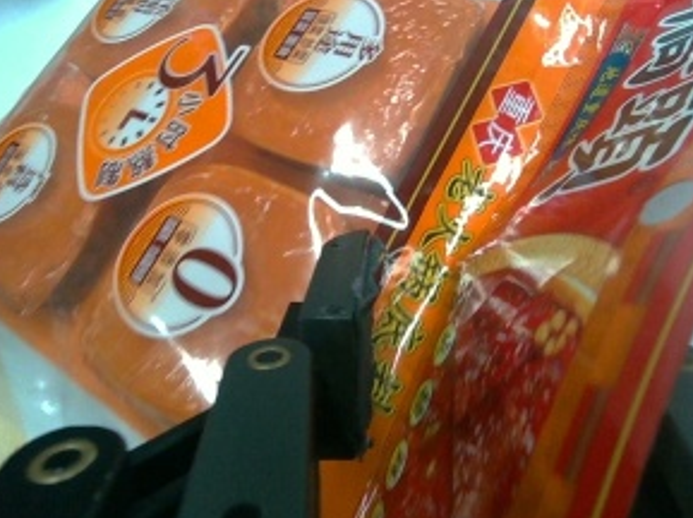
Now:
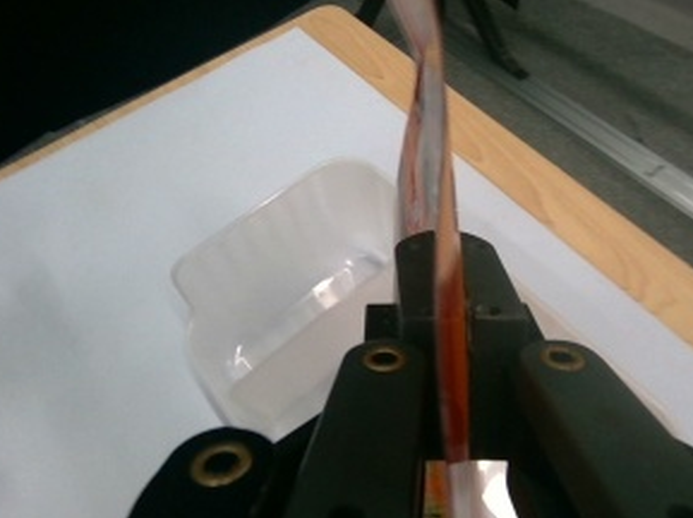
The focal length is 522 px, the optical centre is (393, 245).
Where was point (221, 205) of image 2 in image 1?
out of view
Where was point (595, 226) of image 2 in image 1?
out of view
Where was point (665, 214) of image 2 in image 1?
out of view
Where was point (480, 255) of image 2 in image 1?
on the gripper
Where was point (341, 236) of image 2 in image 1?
out of view
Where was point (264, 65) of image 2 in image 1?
out of view
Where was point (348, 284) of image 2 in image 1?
out of view
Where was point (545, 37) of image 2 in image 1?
out of view
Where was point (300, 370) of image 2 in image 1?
out of view
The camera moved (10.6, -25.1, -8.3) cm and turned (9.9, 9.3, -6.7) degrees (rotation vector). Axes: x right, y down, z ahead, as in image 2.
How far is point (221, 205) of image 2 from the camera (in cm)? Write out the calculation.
Match in image 1: out of view, so can't triangulate
Estimated depth: about 41.2 cm
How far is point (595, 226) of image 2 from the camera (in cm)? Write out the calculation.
Match in image 1: out of view, so can't triangulate
Estimated depth: about 39.7 cm
